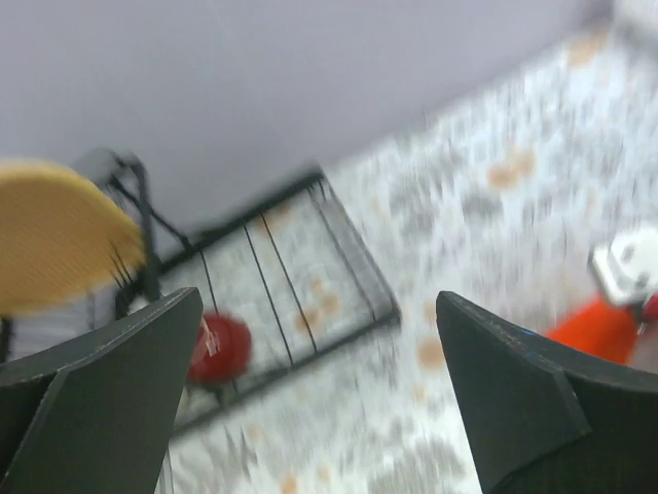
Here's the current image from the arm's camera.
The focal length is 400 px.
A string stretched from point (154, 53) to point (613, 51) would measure 71 centimetres.
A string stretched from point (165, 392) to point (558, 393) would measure 10 centimetres.
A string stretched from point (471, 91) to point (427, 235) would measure 31 centimetres.
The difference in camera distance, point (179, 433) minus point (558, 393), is 47 centimetres.
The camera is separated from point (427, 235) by 59 centimetres.
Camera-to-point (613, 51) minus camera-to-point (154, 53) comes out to 14 centimetres.
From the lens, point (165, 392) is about 12 centimetres away.
